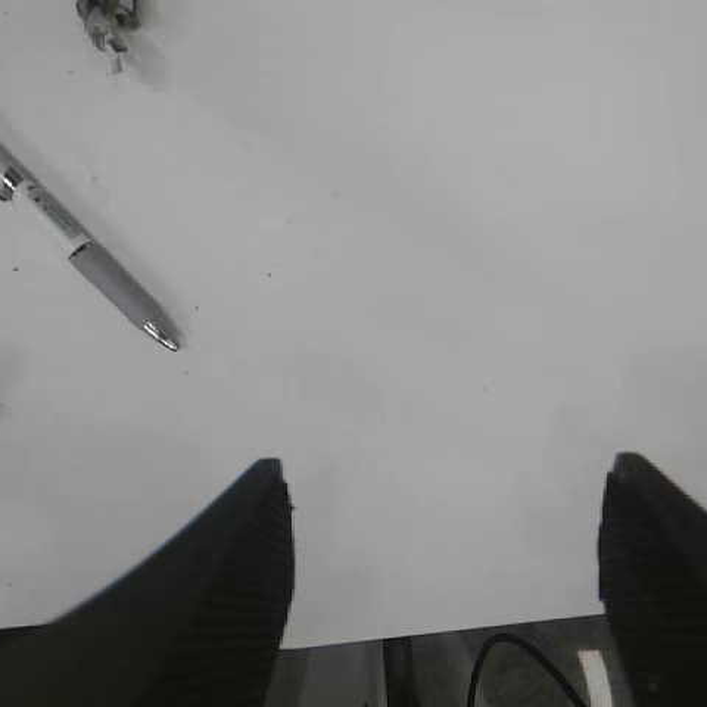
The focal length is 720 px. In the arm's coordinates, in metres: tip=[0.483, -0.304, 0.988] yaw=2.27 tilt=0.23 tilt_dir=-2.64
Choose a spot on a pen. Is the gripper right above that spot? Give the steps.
Pen: at (100, 274)
Going straight down, the gripper lands at: (413, 291)
Error right in the image ≈ -0.127 m
Error up in the image ≈ 0.009 m
Image right, in the arm's axes = (cos(yaw), sin(yaw)) = (cos(2.27), sin(2.27)) = (-0.644, 0.765)
Image up, in the arm's axes = (-sin(yaw), cos(yaw)) = (-0.765, -0.644)
Move = error right × image right + error up × image up = -0.127 × (-0.644, 0.765) + 0.009 × (-0.765, -0.644) = (0.075, -0.103) m
New position = tip + move = (0.483, -0.304) + (0.075, -0.103) = (0.558, -0.407) m
Distance to move = √(0.075² + (-0.103)²) = 0.127 m
Lined up (within 0.02 m)? 0.127 ≥ 0.02, so no
